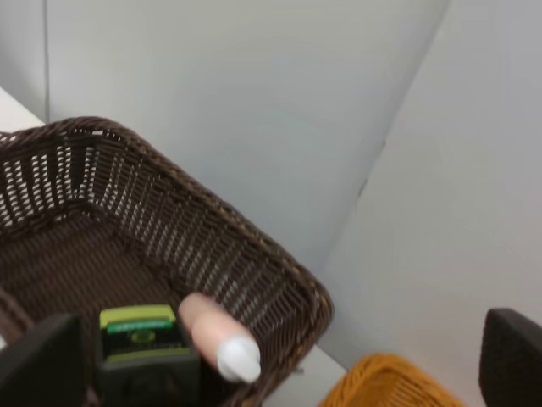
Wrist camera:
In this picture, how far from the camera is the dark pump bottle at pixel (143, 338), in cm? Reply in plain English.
The z-distance from the camera to the dark pump bottle at pixel (143, 338) is 34.8 cm.
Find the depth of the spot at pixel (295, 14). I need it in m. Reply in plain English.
The z-distance from the camera to the spot at pixel (295, 14) is 0.358 m.
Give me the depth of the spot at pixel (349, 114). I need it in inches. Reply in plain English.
From where the picture was taken, the spot at pixel (349, 114) is about 14.2 in away.
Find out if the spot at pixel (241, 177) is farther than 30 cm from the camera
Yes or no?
Yes.
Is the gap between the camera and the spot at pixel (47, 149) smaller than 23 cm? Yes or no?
No.
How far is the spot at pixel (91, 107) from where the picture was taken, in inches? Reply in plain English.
Measured from the camera, the spot at pixel (91, 107) is 22.6 in away.
